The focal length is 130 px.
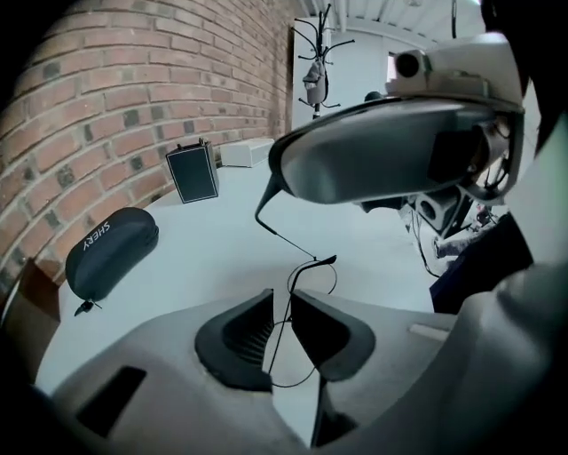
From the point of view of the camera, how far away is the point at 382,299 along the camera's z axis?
12.6cm

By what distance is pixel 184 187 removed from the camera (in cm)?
24.5

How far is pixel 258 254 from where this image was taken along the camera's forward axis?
0.17m

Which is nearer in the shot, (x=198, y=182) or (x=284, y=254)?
(x=284, y=254)

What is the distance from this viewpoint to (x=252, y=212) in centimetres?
24.8

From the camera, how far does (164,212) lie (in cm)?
24.1

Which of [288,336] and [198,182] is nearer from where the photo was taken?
[288,336]

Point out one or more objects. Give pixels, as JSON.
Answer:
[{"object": "glasses", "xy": [324, 260]}]

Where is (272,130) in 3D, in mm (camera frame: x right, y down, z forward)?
(-85, -677, 849)

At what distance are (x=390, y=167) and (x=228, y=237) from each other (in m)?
0.20

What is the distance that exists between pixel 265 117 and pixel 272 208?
0.81m

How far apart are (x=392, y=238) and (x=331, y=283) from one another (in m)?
0.16

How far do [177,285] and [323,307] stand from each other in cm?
16.7

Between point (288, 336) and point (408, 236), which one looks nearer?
point (288, 336)

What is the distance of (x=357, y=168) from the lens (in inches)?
1.84

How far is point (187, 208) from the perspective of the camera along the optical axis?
10.04 inches

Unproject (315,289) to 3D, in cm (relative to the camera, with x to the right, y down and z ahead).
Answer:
(3.6, 7.3, 14.0)

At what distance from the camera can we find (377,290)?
13.5 cm
